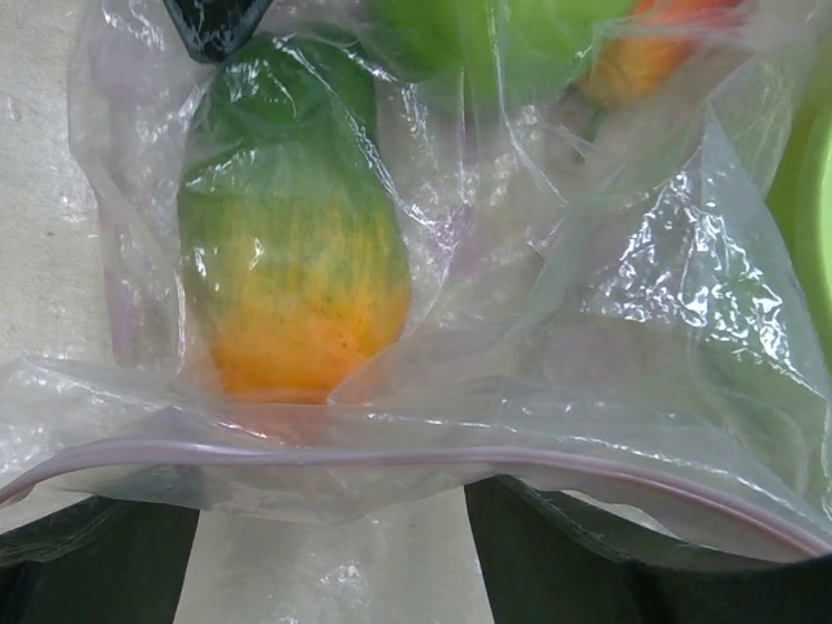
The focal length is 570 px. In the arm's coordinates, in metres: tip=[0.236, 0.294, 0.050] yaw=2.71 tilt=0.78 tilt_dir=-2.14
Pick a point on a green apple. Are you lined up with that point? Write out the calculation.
Green apple: at (506, 48)
Where the gripper would land if lowered straight down: (313, 432)
Gap right in the image ≈ 0.052 m
Gap up in the image ≈ 0.116 m
Image right, in the arm's axes = (cos(yaw), sin(yaw)) = (cos(2.71), sin(2.71)) = (-0.908, 0.418)
Image up, in the arm's axes = (-sin(yaw), cos(yaw)) = (-0.418, -0.908)
Move = gap right · image right + gap up · image up = 0.052 · (-0.908, 0.418) + 0.116 · (-0.418, -0.908) = (-0.096, -0.084) m
Goal = tip + move = (0.236, 0.294) + (-0.096, -0.084) = (0.140, 0.210) m
Length of the move = √((-0.096)² + (-0.084)²) = 0.128 m
Lined up (within 0.02 m)? 0.128 ≥ 0.02, so no
